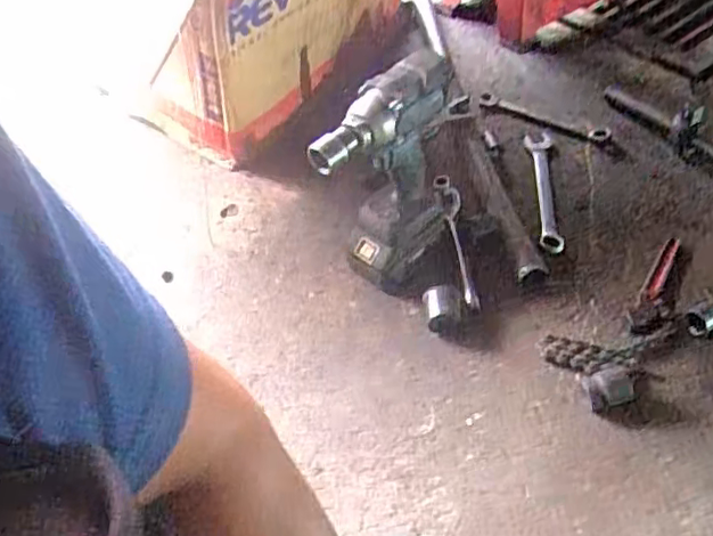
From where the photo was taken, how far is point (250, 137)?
39.25 inches

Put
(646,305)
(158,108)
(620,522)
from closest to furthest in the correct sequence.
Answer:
(620,522) < (646,305) < (158,108)

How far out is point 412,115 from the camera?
2.490 ft

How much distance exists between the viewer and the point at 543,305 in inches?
32.93

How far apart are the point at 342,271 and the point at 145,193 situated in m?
0.41

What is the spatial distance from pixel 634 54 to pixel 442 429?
0.76 meters

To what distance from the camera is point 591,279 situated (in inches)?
33.71

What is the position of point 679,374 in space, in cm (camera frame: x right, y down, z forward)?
(34.3, 11.3, 74.9)

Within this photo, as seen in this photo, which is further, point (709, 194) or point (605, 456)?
point (709, 194)

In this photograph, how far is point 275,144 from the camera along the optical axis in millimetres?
1015

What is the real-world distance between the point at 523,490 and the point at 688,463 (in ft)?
0.54

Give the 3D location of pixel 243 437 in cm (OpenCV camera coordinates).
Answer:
(-4.8, 7.2, 30.0)

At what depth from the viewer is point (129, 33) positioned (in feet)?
3.16

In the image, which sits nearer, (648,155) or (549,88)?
(648,155)

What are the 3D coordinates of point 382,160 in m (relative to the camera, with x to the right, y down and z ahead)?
(0.028, -0.117, 0.764)

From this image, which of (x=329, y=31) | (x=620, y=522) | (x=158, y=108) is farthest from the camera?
(x=329, y=31)

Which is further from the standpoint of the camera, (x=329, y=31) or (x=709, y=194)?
(x=329, y=31)

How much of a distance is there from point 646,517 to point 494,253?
34.6cm

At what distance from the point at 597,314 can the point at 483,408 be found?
0.612ft

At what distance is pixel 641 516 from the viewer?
657 mm

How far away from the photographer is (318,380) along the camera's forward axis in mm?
787

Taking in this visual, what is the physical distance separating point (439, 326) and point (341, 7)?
0.55 m

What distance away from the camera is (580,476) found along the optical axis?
0.69 meters
